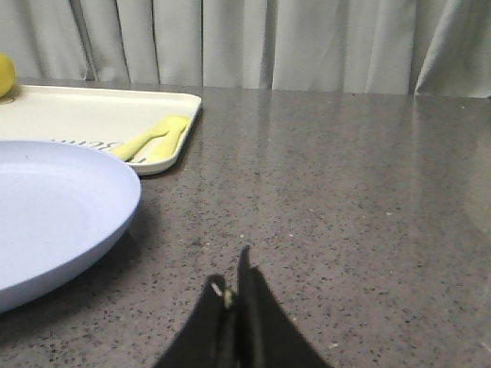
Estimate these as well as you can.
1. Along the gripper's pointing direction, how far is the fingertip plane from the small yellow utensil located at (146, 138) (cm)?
The small yellow utensil located at (146, 138) is 37.7 centimeters ahead.
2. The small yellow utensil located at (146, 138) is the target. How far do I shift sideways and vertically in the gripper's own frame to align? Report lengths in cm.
To line the gripper up with the small yellow utensil located at (146, 138) in its own frame, it should move 9.0 centimeters left and 5.8 centimeters down.
